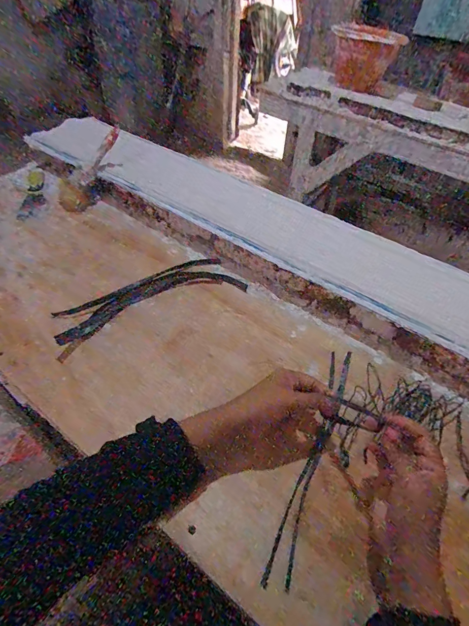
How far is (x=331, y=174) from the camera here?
4.423 feet

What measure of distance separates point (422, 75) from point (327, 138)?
345mm

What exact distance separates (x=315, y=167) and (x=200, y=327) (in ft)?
3.70

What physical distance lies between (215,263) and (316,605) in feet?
1.57

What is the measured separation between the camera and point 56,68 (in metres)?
0.70

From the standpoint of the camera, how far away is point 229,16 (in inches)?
76.98

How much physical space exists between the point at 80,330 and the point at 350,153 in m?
1.20

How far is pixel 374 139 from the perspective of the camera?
1212 mm

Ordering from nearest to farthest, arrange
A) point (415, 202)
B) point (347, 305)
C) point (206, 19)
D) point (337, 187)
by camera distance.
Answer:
point (347, 305), point (415, 202), point (337, 187), point (206, 19)

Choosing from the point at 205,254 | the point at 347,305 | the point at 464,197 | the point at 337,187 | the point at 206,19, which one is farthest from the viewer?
the point at 206,19

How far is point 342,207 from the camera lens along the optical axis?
137.0 centimetres

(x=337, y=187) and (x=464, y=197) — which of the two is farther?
(x=337, y=187)

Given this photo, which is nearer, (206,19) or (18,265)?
(18,265)

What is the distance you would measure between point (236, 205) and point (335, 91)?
0.79 meters

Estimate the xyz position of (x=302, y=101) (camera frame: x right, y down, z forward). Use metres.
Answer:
(0.259, -0.802, 1.282)

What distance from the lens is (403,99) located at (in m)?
1.17

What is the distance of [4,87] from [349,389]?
2.503ft

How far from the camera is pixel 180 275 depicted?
583 millimetres

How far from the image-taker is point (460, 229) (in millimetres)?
1135

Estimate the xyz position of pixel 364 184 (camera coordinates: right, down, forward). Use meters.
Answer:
(0.498, -0.492, 1.296)

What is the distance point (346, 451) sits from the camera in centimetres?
41.1

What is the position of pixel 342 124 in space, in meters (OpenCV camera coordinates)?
(0.395, -0.692, 1.240)

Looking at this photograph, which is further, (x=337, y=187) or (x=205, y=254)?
(x=337, y=187)
